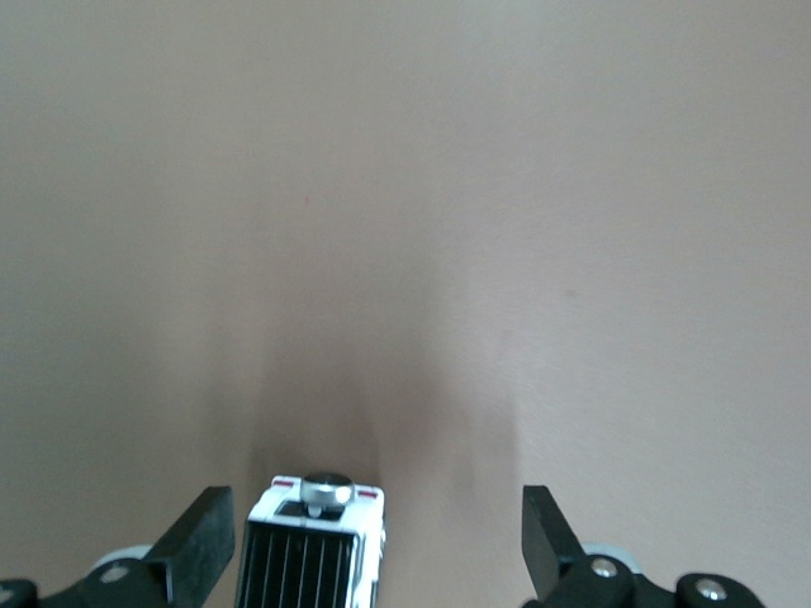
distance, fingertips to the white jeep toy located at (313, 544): 1.2 inches
